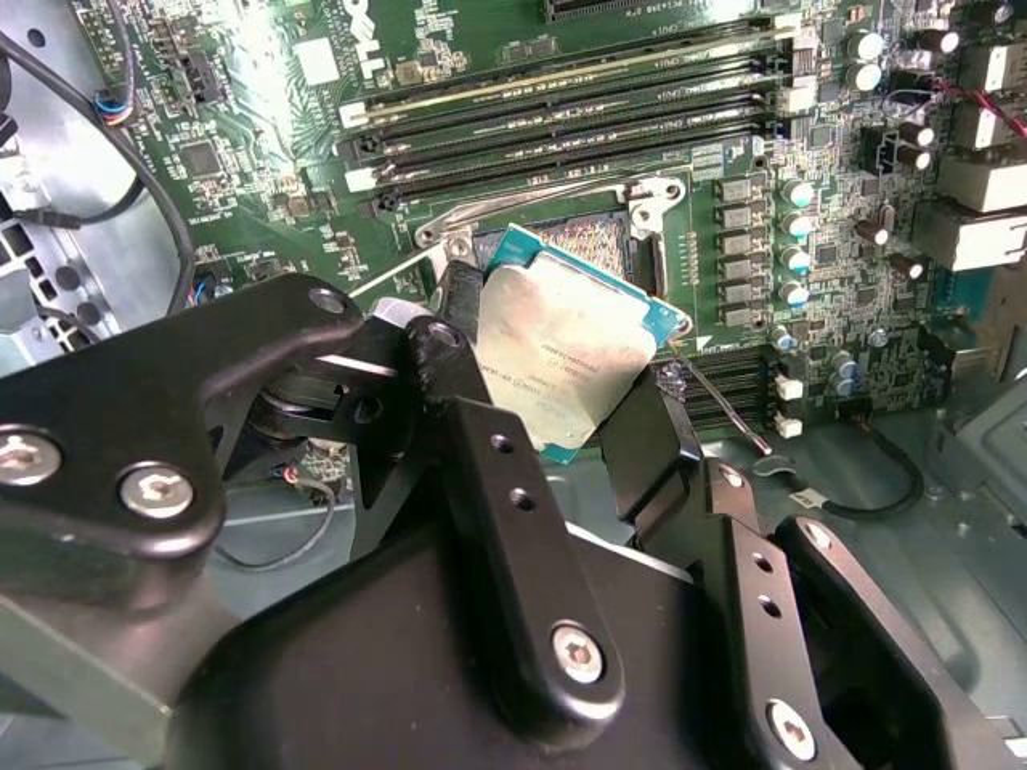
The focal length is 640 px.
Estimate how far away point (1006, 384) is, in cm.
23.4
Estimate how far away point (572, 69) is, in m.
0.213
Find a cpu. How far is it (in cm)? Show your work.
Position in the image: (567, 345)
Opposite edges: (480, 312), (627, 390)
Apparent size = sqrt((627 - 480)^2 + (390 - 312)^2) = 166 px
Physical size: about 3.9 cm
Distance from the camera = focal length * physical size / apparent size = 640 * 3.9 / 166 = 15.0 cm
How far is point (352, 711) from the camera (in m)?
0.056
